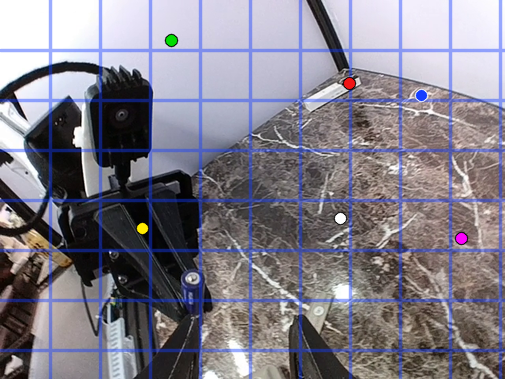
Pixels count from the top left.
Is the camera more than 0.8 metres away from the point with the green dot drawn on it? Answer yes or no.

No

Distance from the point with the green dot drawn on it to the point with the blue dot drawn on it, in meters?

0.582 metres

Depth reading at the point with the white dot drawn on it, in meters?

0.372 metres

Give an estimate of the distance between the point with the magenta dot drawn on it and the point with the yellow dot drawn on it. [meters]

0.336 metres

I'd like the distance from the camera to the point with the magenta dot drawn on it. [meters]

0.247 metres

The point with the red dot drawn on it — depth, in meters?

0.596 metres

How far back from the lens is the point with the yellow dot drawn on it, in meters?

0.172 metres

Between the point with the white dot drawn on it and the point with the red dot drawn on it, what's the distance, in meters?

0.394 metres

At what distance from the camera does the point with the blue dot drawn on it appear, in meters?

0.457 metres

